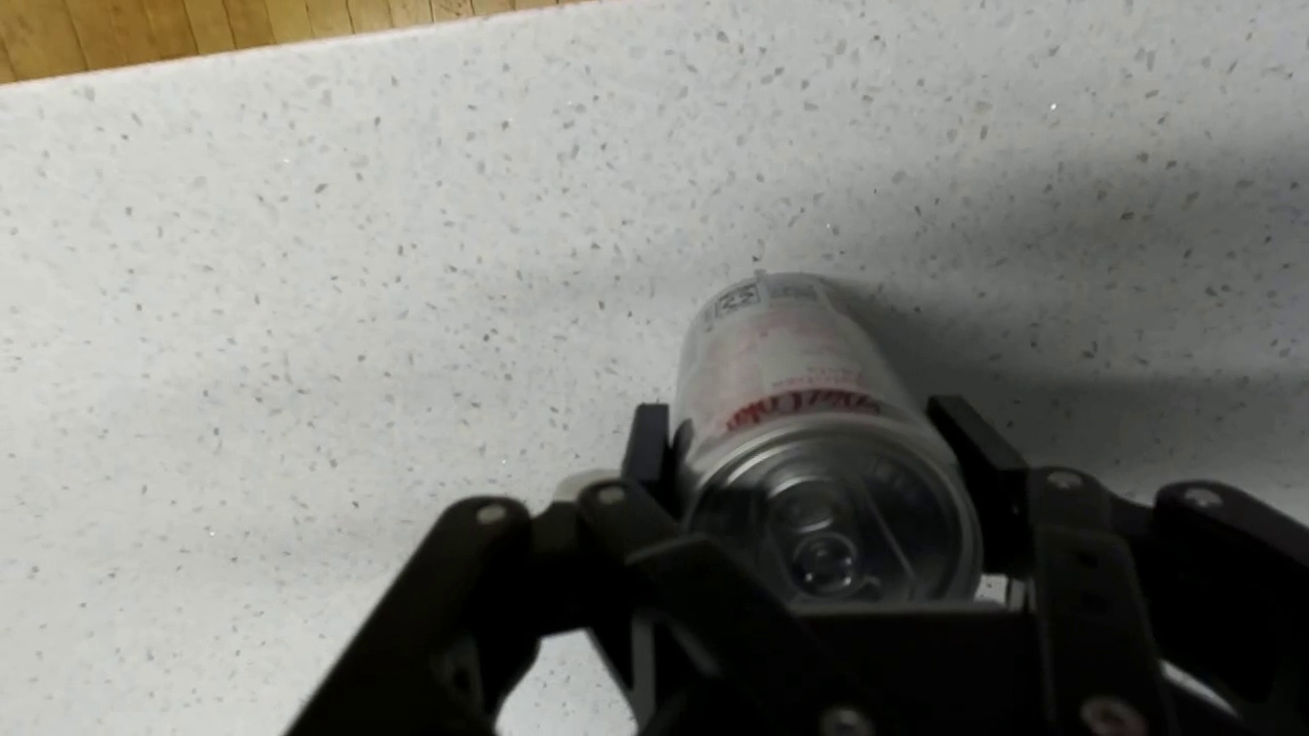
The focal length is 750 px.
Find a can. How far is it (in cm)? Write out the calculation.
Pixel: (820, 484)
Endpoints: (674, 443), (935, 432)
Size in pixels = √((935 − 674)² + (443 − 432)²) = 261 px
Physical size ≈ 4.9 cm
Distance = focal length × physical size / size in pixels = 750 × 4.9 / 261 = 14.1 cm
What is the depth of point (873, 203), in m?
0.21
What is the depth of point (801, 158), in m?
0.21
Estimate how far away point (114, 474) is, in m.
0.27
